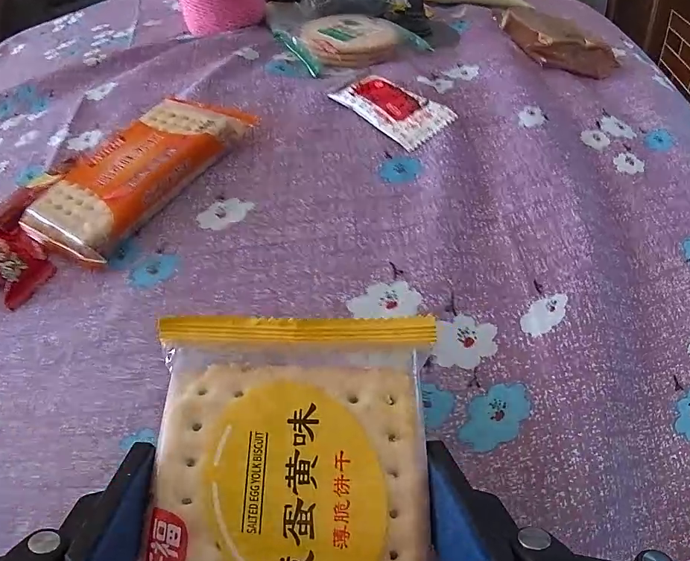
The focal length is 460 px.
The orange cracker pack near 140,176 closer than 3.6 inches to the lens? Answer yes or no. no
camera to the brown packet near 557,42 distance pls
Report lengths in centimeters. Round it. 29 centimeters from the camera.
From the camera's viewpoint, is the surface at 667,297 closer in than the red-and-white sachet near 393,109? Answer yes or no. yes
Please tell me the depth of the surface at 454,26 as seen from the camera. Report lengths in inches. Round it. Somewhere near 14 inches.
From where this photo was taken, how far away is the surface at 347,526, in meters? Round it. The surface at 347,526 sits about 0.09 meters away.
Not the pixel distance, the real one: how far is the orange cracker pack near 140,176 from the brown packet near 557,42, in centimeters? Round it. About 31 centimeters apart.
